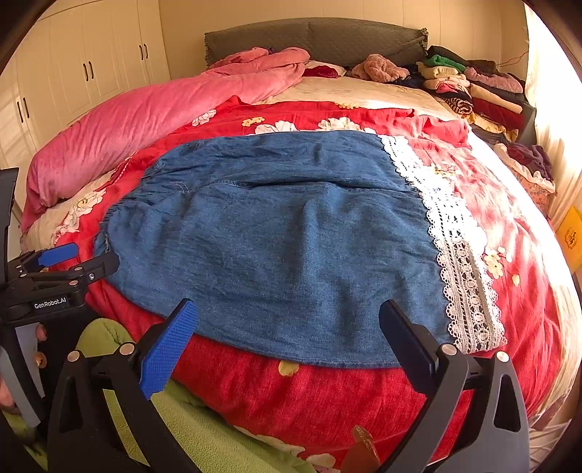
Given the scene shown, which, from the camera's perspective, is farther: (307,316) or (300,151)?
(300,151)

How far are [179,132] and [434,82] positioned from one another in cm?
170.3

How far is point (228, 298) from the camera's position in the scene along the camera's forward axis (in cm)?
18.6

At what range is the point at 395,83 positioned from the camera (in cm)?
119.0

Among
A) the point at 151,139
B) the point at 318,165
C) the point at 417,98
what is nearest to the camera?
the point at 318,165

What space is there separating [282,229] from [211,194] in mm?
109

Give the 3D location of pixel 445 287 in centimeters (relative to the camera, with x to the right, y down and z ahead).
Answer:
(15.1, 4.6, 17.2)

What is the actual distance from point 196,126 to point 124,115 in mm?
229

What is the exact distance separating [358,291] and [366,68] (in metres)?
1.807

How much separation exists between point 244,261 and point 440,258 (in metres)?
0.202

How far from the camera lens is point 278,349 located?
0.511ft

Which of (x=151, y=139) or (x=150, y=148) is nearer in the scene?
(x=150, y=148)

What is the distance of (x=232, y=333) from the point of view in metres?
0.163

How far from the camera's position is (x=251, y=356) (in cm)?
16.0

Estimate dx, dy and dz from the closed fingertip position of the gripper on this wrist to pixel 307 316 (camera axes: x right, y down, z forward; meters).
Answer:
(0.014, 0.024, 0.040)

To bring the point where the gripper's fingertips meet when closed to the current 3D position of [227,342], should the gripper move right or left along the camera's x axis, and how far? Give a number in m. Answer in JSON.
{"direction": "left", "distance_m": 0.050}

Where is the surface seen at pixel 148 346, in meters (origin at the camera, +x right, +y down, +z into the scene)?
(-0.053, 0.040, 0.065)

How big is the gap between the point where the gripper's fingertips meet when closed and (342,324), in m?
0.061

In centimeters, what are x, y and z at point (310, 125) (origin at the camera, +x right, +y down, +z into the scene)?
(4.7, -25.0, 44.3)

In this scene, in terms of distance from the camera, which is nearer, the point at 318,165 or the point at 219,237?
the point at 219,237

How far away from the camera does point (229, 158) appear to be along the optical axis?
34.0 centimetres

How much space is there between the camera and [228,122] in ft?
1.430

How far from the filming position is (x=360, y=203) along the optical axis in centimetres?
24.0

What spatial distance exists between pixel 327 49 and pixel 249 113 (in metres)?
1.613

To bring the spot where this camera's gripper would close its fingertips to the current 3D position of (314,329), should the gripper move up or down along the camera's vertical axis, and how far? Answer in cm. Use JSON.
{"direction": "down", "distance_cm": 3.3}

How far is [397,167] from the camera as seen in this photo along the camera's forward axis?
33.0 centimetres

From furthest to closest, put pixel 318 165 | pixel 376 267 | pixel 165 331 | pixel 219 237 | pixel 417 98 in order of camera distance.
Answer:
1. pixel 417 98
2. pixel 318 165
3. pixel 219 237
4. pixel 376 267
5. pixel 165 331
